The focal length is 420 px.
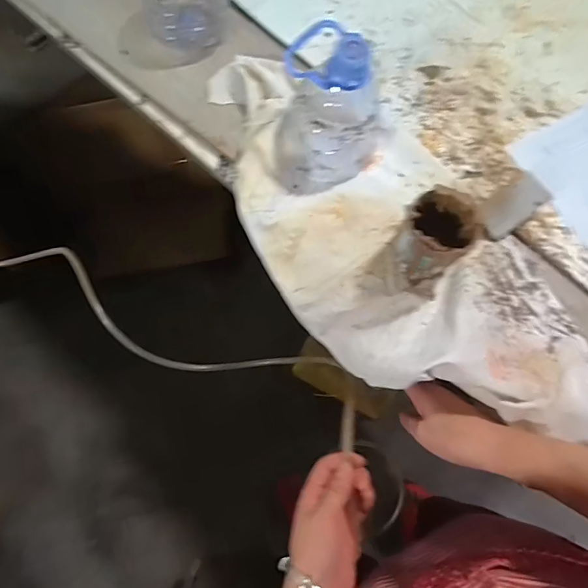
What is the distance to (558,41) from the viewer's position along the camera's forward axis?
500 mm

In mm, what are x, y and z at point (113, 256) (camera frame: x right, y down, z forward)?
(-573, -119, 1329)

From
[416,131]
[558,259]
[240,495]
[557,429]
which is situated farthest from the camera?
[240,495]

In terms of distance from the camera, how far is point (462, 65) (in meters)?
0.499

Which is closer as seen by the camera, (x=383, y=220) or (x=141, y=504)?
(x=383, y=220)

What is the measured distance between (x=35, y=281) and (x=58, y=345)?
211 mm

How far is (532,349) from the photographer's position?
0.379 meters

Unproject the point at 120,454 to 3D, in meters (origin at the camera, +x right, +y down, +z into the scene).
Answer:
(-0.519, 0.478, 1.251)

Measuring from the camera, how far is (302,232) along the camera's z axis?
43.1 cm

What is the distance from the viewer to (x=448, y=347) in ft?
1.190

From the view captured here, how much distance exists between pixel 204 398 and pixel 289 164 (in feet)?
2.305

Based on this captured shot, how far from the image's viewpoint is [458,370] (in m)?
0.356

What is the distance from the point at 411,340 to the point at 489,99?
300mm

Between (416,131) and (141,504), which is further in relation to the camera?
(141,504)

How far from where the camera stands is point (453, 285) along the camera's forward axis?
0.400m

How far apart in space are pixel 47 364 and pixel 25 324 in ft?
0.467

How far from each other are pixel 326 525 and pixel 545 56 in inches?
22.15

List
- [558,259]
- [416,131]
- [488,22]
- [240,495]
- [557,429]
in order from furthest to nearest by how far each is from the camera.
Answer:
[240,495]
[488,22]
[416,131]
[558,259]
[557,429]

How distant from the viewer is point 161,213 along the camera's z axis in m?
1.359

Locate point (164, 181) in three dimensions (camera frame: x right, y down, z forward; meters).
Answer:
(-0.412, -0.358, 1.331)

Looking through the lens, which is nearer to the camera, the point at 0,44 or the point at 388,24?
the point at 388,24

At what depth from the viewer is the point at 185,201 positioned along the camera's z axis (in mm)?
1367

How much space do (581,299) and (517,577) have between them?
0.838 ft
